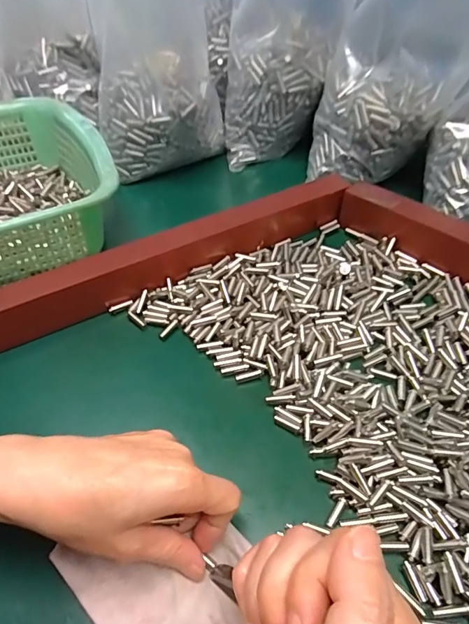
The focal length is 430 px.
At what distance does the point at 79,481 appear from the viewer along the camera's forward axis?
0.179 metres

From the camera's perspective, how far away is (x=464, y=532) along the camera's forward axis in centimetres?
22.8

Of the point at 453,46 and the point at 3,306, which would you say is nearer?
the point at 3,306

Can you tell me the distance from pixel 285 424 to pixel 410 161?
332mm

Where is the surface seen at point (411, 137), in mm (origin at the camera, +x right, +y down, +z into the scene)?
(163, -155, 436)

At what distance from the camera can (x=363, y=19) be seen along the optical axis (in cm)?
42.4

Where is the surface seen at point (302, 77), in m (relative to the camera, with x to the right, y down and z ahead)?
(0.066, -0.224, 0.477)

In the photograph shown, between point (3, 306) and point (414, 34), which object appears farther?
point (414, 34)

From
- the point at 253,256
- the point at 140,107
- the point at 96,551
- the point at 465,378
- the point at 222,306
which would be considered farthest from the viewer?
the point at 140,107

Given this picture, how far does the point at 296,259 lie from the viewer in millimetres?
404

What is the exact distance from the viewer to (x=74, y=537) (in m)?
0.176

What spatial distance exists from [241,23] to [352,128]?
0.526 feet

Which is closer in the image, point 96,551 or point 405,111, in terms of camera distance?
point 96,551

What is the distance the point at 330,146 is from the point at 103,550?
1.394ft

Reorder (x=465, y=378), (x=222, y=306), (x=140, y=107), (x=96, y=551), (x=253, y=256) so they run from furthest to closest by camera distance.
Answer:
(x=140, y=107), (x=253, y=256), (x=222, y=306), (x=465, y=378), (x=96, y=551)

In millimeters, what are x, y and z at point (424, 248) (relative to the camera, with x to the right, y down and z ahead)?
(168, -51, 399)

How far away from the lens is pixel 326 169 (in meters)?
0.472

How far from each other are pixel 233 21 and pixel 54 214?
1.002ft

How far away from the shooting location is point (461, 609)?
0.653 feet

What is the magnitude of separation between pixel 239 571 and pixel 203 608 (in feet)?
0.202

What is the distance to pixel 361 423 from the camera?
0.271 m

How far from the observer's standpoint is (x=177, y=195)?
0.508 metres

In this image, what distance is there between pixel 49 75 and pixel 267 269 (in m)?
0.316
